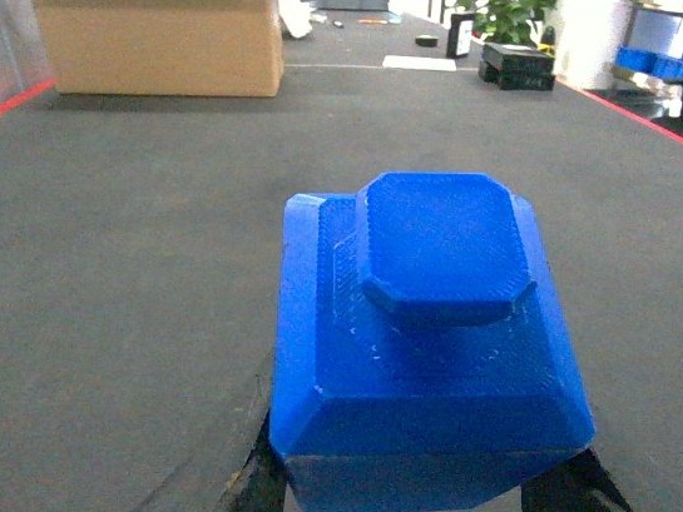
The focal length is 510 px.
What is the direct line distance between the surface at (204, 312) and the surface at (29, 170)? 18 inches
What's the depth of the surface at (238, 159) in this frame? 31 inches
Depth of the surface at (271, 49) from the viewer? 41 inches
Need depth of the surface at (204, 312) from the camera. 18 inches
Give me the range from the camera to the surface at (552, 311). 3 inches
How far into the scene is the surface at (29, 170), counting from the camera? 29 inches
